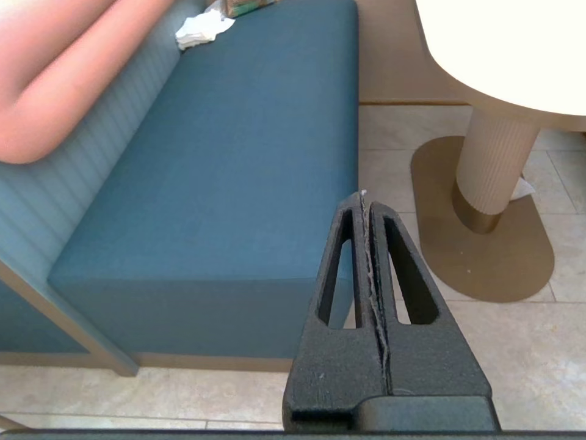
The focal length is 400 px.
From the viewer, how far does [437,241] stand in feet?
3.934

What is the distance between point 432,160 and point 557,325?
0.702m

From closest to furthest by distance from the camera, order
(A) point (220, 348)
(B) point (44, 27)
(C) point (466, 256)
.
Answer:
(B) point (44, 27), (A) point (220, 348), (C) point (466, 256)

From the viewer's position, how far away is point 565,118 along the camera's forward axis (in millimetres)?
376

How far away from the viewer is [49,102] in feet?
1.954

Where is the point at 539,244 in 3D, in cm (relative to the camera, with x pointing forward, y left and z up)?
(115.8, -74.5, -7.3)

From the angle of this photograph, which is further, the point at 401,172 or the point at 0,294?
the point at 401,172

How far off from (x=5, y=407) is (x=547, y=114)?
1.243m

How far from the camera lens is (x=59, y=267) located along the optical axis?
0.658 metres

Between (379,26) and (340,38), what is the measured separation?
43.7cm

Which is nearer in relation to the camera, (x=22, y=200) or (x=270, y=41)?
(x=22, y=200)

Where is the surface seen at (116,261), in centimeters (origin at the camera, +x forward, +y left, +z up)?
(64.9, 27.7, -6.4)

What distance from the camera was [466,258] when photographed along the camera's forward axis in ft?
3.765

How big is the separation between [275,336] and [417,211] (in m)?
0.722

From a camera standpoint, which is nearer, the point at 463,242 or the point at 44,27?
the point at 44,27

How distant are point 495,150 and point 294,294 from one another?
0.713 metres

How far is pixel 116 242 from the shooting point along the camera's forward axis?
2.220ft

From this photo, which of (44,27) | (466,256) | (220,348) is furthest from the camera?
(466,256)

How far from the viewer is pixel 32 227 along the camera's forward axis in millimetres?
635

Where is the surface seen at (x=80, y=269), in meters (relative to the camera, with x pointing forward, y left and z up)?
(0.649, 0.331, -0.077)

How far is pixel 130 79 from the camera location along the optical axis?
0.920m

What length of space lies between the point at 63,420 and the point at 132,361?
22.6cm

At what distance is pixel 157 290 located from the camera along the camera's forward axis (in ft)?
2.130
